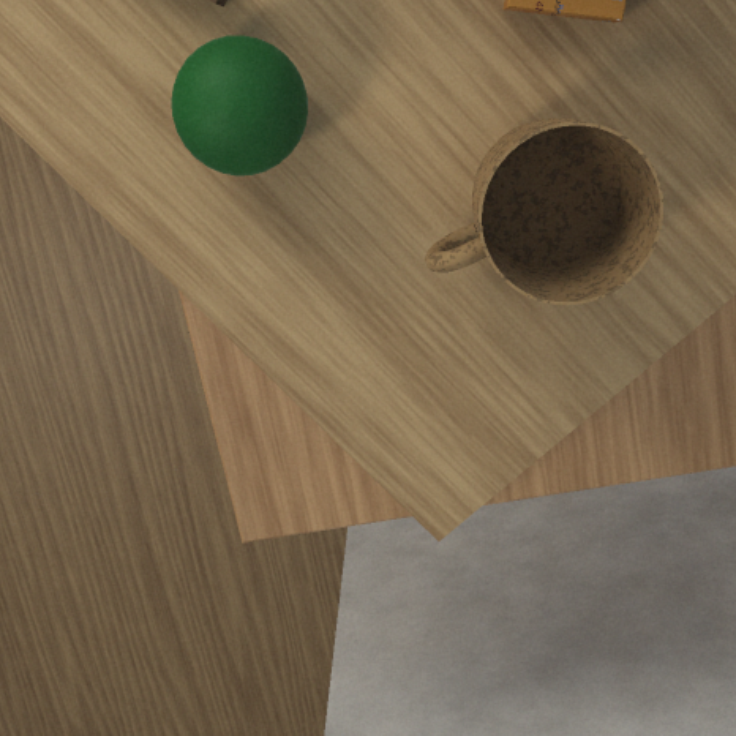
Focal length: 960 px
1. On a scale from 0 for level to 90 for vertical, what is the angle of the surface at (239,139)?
Roughly 26 deg
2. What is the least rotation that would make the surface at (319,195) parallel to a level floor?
Roughly 0 deg
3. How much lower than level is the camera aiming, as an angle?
Roughly 72 deg
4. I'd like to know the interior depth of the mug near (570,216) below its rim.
Roughly 7.0 cm
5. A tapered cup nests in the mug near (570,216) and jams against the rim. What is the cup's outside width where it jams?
Roughly 7.8 cm
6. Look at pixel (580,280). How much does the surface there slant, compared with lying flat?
Roughly 88 deg
